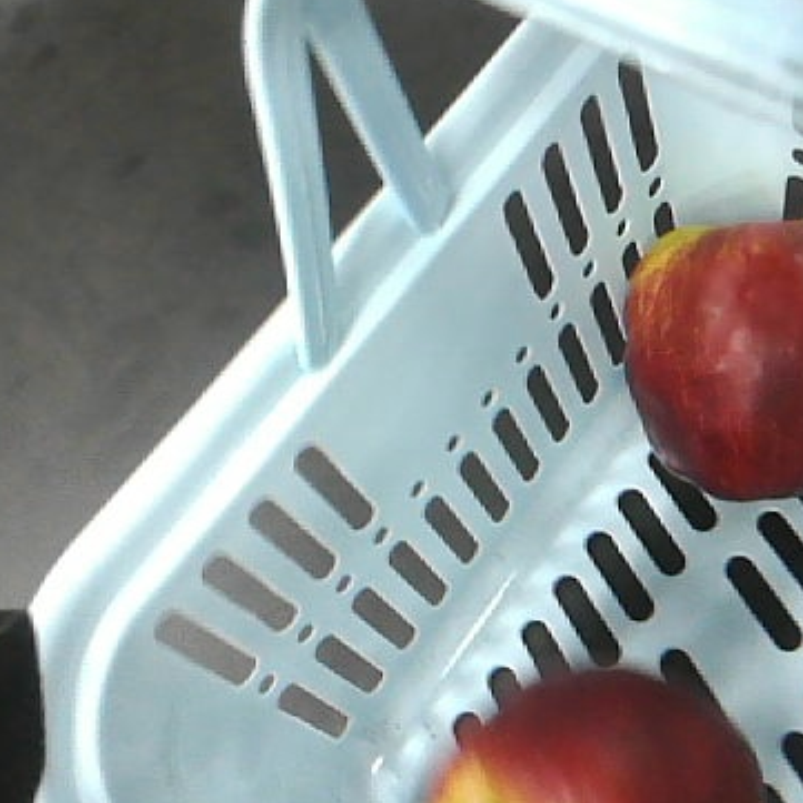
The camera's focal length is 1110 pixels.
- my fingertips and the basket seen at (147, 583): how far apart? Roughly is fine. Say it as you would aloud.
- fifteen centimetres
